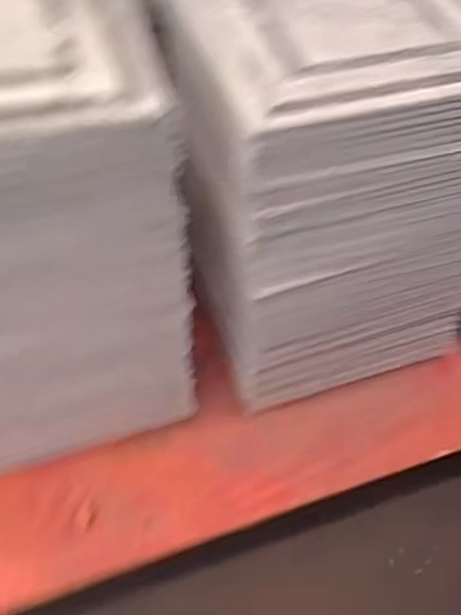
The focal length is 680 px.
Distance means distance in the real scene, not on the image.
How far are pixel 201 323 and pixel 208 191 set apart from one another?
0.816ft

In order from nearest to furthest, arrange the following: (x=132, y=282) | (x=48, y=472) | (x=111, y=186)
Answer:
(x=111, y=186) → (x=132, y=282) → (x=48, y=472)

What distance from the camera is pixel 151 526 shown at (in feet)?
3.56

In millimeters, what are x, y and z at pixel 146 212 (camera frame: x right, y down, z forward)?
(-100, -114, 822)

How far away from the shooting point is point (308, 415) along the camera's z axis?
1.23 metres

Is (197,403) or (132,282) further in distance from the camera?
(197,403)

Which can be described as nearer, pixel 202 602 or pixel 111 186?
pixel 111 186

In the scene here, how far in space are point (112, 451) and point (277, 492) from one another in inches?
11.45

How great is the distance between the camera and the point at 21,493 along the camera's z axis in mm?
1120

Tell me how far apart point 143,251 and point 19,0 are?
334 mm

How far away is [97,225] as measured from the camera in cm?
80.8

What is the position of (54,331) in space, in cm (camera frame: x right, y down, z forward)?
(-22.9, 3.1, 89.5)

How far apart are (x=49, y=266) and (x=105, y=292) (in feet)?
0.29

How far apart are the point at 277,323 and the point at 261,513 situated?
0.33 metres

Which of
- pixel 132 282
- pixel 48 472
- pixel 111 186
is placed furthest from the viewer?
pixel 48 472

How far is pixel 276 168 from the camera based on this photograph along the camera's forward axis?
2.596 feet

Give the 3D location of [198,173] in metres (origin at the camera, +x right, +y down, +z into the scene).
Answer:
(-0.048, -0.200, 1.022)

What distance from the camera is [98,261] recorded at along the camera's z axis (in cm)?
85.0

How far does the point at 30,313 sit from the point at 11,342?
51mm

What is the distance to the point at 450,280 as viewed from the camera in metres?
1.08

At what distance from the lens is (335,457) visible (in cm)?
118.7

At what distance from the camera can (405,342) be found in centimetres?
119.8

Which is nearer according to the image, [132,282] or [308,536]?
[132,282]
